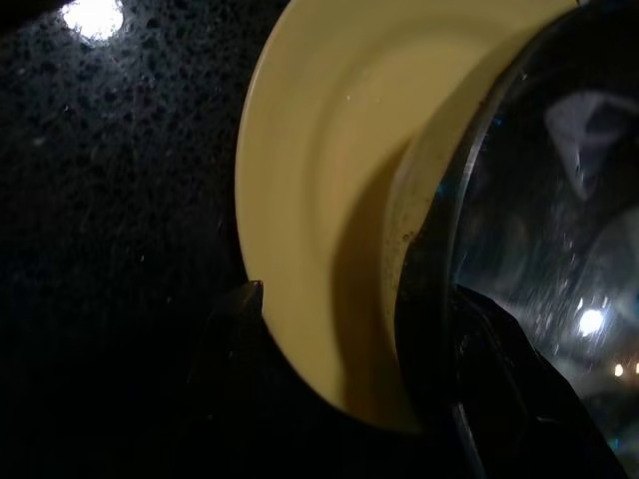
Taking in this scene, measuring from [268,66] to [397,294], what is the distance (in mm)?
76

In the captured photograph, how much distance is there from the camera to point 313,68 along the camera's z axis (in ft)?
0.43

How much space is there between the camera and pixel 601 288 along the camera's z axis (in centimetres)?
16.0

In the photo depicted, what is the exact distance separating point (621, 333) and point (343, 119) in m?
0.14

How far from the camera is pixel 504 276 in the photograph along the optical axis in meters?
0.15

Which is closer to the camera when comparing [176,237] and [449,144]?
[449,144]

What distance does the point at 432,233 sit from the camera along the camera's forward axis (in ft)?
0.29

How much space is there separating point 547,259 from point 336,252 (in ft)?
0.27

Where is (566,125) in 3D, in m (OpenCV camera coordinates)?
(0.088, -0.037, 0.144)

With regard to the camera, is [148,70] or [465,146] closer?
[465,146]

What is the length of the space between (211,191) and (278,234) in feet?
0.09

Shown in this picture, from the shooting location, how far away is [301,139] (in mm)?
134

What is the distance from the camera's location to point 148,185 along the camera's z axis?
124mm

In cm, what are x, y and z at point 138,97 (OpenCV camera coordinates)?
(-5.4, -4.0, 12.2)

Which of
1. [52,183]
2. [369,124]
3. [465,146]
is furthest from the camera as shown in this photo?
[369,124]

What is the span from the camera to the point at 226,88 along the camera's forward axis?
0.432ft

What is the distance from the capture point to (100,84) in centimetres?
11.7

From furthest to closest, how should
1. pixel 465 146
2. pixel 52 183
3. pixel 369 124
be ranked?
pixel 369 124 → pixel 52 183 → pixel 465 146

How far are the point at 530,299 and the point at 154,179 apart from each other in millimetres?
140

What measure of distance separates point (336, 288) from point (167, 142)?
74 millimetres

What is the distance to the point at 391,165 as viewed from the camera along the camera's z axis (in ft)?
0.50

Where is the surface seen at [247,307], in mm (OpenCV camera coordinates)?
(-16, 17, 90)

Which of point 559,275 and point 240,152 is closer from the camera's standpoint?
point 240,152
